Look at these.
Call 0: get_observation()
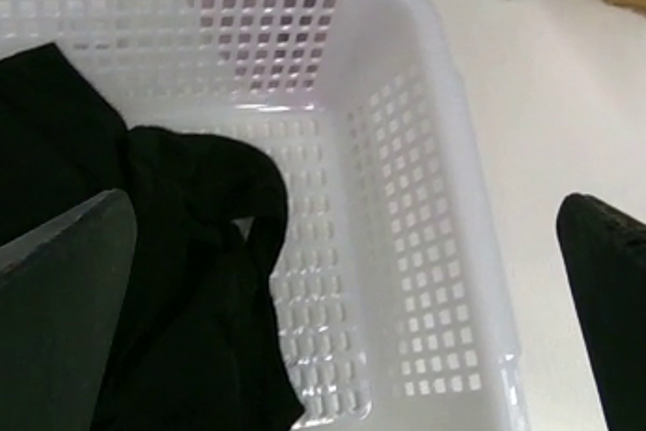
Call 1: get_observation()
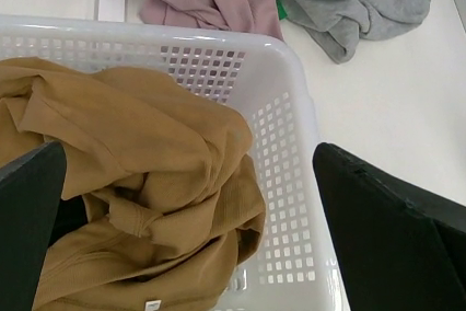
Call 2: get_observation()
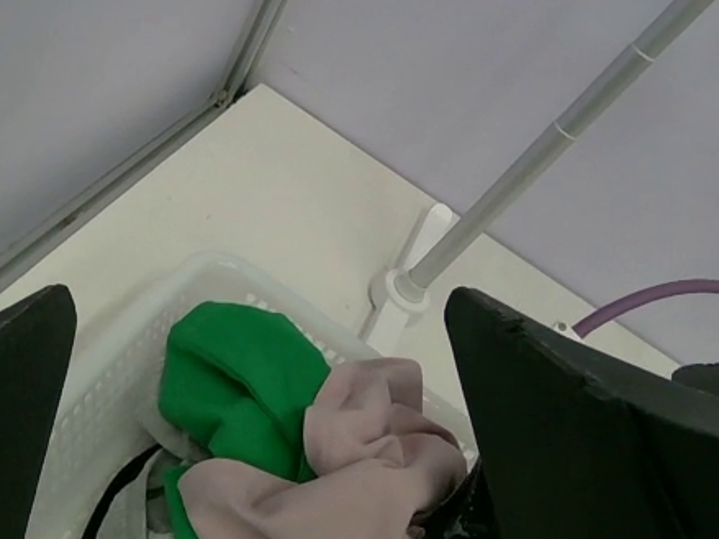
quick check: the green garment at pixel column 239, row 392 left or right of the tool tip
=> left
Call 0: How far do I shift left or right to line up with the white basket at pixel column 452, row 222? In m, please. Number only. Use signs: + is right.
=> +0.045
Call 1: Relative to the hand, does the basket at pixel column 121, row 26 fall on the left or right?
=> left
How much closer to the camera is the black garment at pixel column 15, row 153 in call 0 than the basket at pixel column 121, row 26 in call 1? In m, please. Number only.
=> 0.058
